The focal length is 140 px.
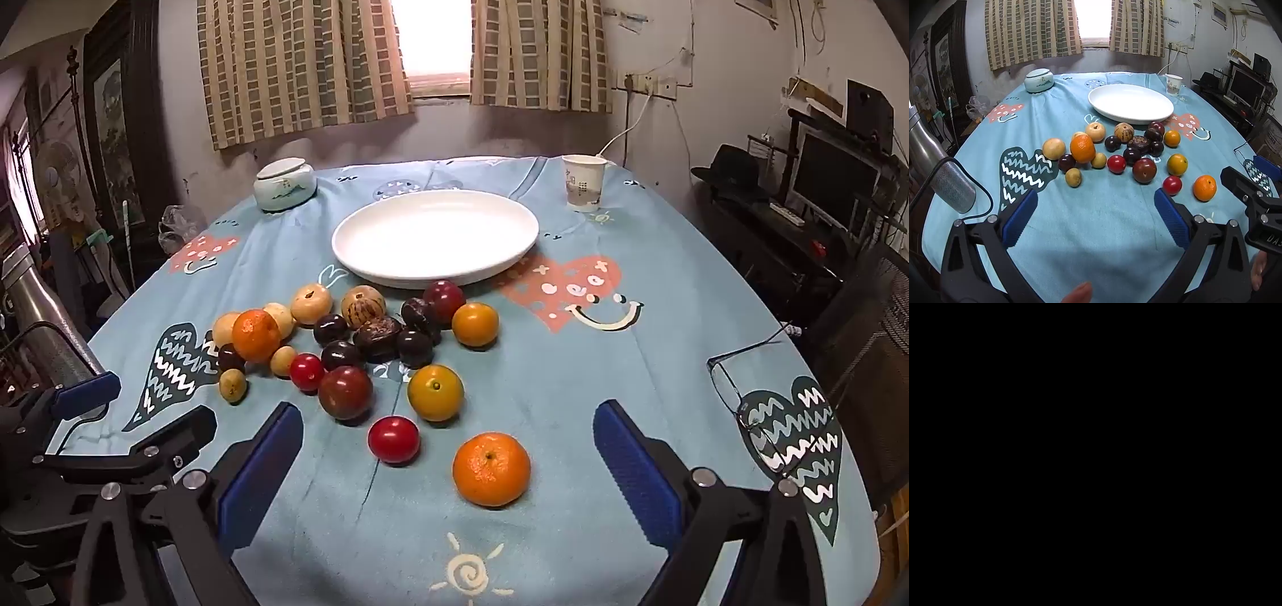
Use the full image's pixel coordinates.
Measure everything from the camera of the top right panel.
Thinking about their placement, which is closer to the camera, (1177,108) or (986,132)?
(986,132)

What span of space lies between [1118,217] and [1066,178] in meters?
0.100

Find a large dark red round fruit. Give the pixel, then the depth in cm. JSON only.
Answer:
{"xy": [1144, 170], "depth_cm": 20.8}

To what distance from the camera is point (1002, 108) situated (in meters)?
0.440

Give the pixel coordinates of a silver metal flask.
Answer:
[944, 177]

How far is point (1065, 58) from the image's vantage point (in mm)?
1031

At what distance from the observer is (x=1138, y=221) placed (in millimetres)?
173

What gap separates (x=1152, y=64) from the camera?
1061 millimetres

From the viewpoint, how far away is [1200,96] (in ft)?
3.297

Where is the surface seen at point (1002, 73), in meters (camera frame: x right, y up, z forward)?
(-0.892, 0.711, 1.030)

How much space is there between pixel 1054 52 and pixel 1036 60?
0.274 meters

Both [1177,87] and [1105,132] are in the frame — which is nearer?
[1105,132]

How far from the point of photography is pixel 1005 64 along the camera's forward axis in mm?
894

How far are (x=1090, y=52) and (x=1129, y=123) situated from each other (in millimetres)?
1015

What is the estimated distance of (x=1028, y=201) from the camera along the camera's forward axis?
0.289 ft

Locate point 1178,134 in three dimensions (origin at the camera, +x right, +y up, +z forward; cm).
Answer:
(17.9, 2.9, 27.2)

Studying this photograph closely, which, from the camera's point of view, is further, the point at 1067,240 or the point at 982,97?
the point at 982,97

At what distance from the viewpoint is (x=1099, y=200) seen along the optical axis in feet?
0.668

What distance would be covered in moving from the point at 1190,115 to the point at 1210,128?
80 mm
